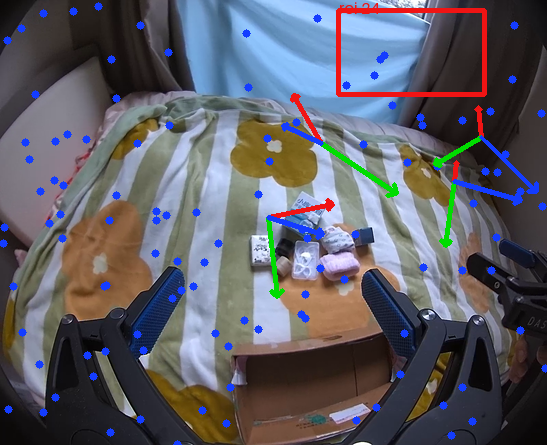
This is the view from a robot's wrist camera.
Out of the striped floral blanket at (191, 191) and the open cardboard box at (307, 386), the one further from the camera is the striped floral blanket.
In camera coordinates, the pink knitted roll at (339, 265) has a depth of 422 mm.
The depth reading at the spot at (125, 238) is 399 mm.
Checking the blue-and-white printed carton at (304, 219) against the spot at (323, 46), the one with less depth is the blue-and-white printed carton at (304, 219).
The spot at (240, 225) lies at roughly 479 mm from the camera.
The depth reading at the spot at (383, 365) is 313 mm.
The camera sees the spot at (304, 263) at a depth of 439 mm.
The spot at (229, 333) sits 351 mm from the camera.
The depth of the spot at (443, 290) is 397 mm.
